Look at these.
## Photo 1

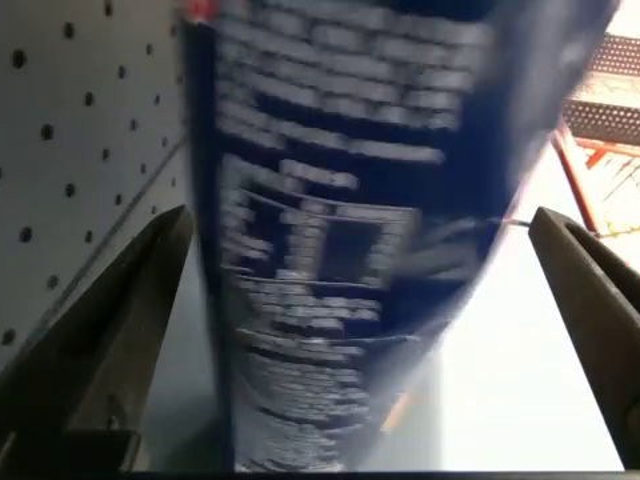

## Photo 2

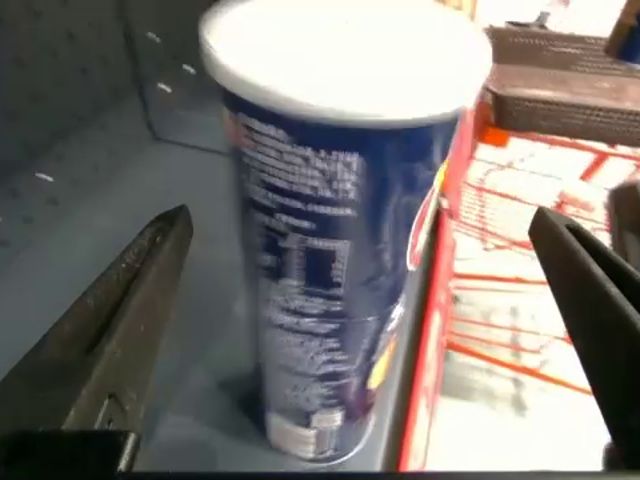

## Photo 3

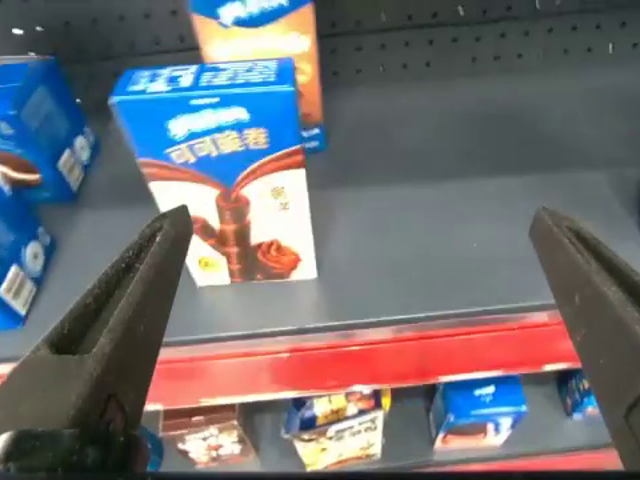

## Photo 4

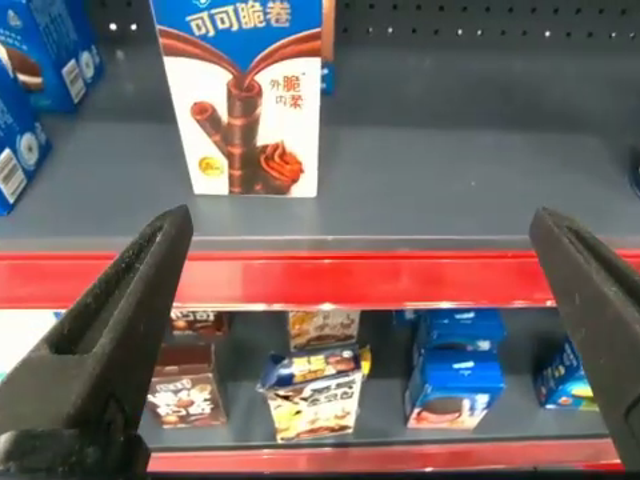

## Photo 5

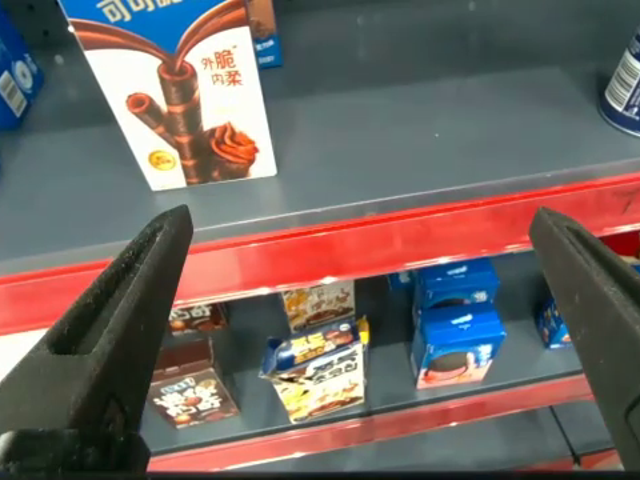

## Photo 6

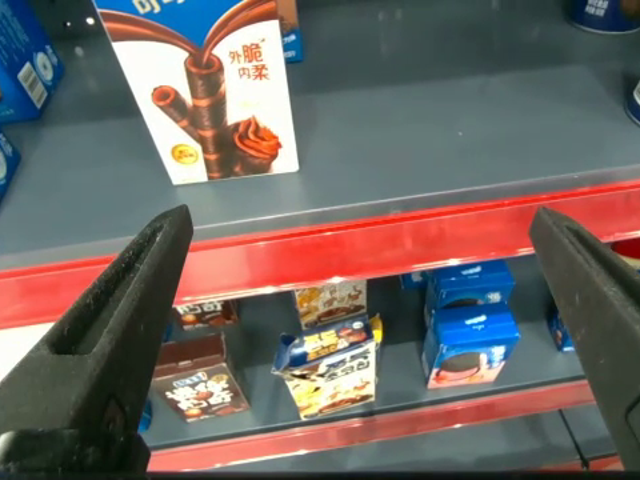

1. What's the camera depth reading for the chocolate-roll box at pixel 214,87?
Approx. 8.9 in
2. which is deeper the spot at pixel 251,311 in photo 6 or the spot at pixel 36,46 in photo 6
The spot at pixel 251,311 in photo 6
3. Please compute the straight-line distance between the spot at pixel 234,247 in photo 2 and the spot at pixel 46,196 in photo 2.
Approx. 5.9 in
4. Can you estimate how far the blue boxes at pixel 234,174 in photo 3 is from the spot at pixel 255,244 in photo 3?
Approx. 2.1 in
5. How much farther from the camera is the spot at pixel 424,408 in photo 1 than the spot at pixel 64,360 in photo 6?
5.7 in
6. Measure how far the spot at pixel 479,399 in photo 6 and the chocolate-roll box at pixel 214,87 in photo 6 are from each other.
Approx. 20.2 in
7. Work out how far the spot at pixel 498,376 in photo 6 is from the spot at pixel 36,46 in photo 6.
Approx. 24.1 in
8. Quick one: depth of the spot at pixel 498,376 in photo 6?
Approx. 22.5 in
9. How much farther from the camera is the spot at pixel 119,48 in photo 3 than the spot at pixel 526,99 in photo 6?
4.2 in
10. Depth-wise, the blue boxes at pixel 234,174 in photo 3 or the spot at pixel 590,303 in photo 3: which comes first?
The spot at pixel 590,303 in photo 3
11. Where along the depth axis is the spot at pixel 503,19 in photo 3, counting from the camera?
Approx. 15.7 in
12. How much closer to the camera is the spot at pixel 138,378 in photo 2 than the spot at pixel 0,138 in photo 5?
9.2 in
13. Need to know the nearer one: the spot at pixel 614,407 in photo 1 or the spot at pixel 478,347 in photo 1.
The spot at pixel 614,407 in photo 1
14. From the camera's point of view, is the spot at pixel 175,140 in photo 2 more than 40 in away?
Nope
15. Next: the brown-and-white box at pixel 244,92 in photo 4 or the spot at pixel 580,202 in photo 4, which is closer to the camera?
The brown-and-white box at pixel 244,92 in photo 4
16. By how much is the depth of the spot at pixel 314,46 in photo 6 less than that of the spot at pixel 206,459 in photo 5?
7.0 in
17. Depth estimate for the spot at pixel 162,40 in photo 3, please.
Approx. 15.7 in
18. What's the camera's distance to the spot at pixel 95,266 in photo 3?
Approx. 12.0 in
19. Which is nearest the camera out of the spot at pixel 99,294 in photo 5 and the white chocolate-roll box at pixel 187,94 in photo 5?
The spot at pixel 99,294 in photo 5
